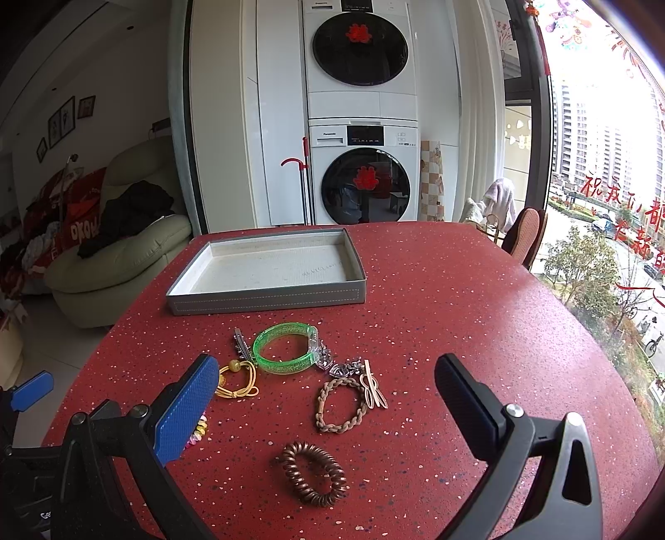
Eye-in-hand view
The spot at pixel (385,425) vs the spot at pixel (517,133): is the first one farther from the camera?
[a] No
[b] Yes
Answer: [a]
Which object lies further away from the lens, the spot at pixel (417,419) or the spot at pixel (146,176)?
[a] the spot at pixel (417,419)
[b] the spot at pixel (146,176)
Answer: [b]
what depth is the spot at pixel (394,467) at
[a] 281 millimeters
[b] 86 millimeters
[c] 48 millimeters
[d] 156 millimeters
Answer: [d]
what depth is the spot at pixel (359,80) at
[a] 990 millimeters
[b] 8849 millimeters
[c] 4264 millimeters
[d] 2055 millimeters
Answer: [a]
